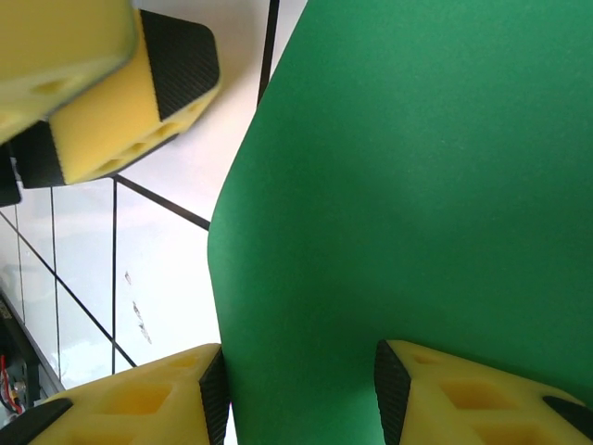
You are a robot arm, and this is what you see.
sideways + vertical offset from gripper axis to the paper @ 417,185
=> Move the gripper 2.5 cm right and 4.4 cm up.
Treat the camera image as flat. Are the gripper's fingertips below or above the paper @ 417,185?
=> In the camera image, the gripper's fingertips are below the paper @ 417,185.
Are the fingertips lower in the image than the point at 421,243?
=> Yes.
